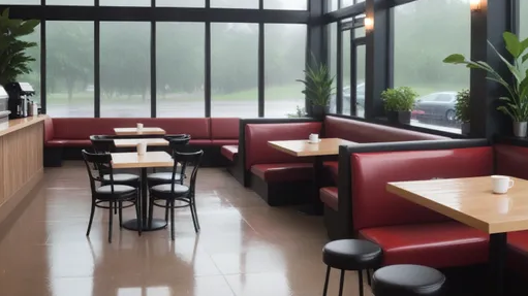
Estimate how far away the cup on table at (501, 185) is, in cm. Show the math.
Edges: (491, 184), (513, 184)
Physical size: about 12.6 cm
Size in pixels = 513 - 491 = 22 px
Focal length: about 550 px
Distance = focal length * physical size / size in pixels = 550 * 12.6 / 22 = 315.0 cm
